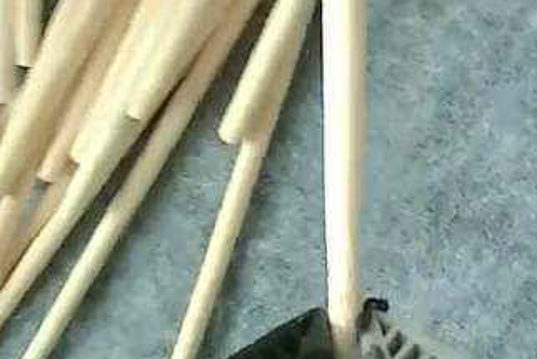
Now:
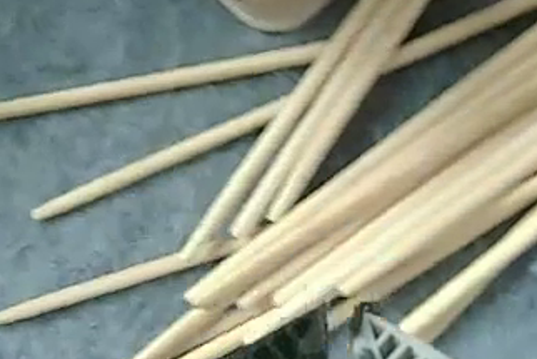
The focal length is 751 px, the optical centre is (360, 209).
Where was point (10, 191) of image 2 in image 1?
out of view
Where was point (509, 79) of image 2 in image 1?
out of view
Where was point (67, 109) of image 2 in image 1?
out of view
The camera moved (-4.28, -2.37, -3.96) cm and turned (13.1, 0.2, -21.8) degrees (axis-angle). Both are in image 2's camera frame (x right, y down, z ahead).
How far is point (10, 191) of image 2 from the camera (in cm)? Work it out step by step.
Match in image 1: out of view, so can't triangulate
Depth ≈ 26.1 cm
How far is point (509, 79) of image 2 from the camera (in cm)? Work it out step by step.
Match in image 1: out of view, so can't triangulate
Depth ≈ 20.3 cm
